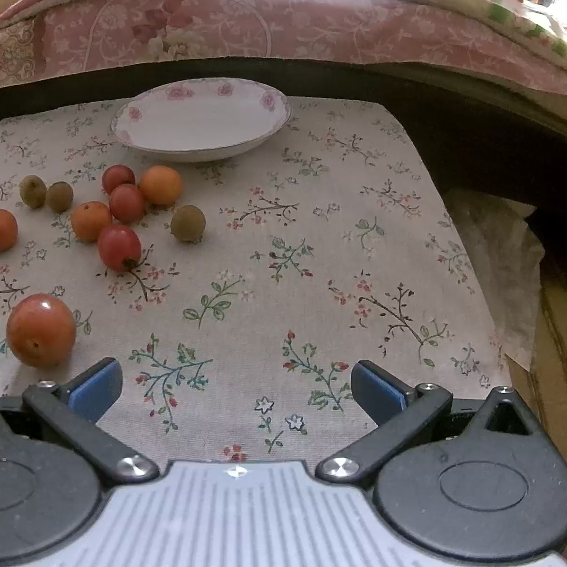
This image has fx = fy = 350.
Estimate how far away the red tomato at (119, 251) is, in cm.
22.9
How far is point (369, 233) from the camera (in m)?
0.249
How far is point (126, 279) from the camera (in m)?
0.229
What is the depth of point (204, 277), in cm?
22.8
